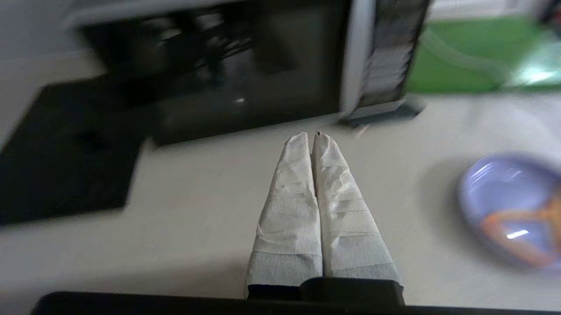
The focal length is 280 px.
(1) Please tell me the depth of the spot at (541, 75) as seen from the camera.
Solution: 54.1 cm.
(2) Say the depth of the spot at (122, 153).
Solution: I'd say 56.6 cm.
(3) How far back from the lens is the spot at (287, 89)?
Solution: Maybe 47.4 cm.
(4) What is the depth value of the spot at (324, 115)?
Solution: About 54.1 cm.
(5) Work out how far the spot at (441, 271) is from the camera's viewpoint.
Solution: Looks like 37.7 cm.
